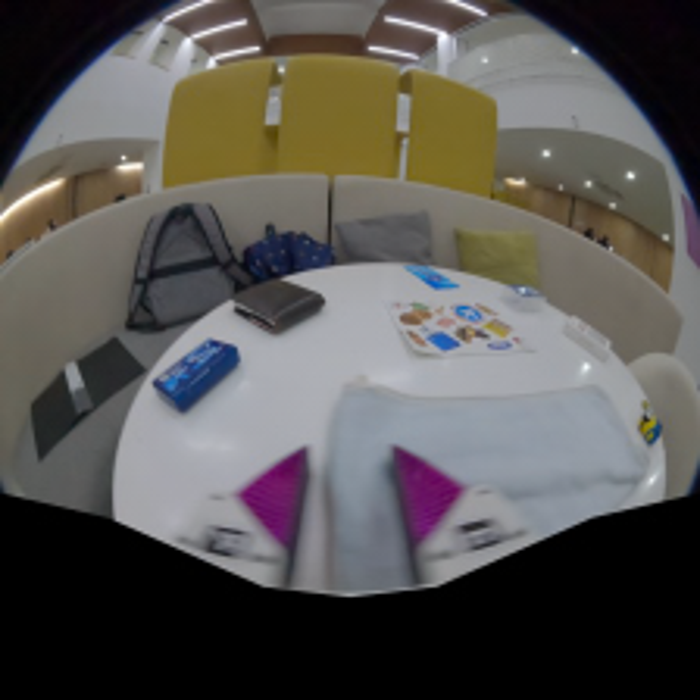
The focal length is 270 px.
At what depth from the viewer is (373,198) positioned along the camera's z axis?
108.5 centimetres

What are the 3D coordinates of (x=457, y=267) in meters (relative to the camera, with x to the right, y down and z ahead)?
(0.505, -0.385, 1.179)

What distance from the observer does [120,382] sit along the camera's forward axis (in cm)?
53.7

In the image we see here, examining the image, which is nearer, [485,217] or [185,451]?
[185,451]

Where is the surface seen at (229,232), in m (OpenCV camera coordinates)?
(-0.502, -0.483, 0.986)

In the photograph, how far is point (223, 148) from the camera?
91.3cm

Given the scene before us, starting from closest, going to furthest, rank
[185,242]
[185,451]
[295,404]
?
[185,451]
[295,404]
[185,242]

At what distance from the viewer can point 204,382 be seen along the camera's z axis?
0.810 feet

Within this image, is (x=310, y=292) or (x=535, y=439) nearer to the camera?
(x=535, y=439)

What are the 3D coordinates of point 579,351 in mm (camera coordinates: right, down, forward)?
(418, 5, 364)

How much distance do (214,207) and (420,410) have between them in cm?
110.1

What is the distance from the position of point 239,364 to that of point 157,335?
0.671 metres

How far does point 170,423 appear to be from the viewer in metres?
0.213

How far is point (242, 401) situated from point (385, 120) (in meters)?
1.386

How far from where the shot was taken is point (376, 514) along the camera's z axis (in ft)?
0.507

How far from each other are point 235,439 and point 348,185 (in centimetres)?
116.2

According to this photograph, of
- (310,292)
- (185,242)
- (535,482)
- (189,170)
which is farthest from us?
(189,170)

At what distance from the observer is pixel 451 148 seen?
108.1 cm

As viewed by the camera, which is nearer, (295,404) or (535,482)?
(535,482)

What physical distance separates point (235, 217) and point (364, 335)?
941 mm

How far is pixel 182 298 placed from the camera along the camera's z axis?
31.20 inches

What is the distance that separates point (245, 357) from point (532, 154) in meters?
7.317

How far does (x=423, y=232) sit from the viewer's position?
1.079 meters
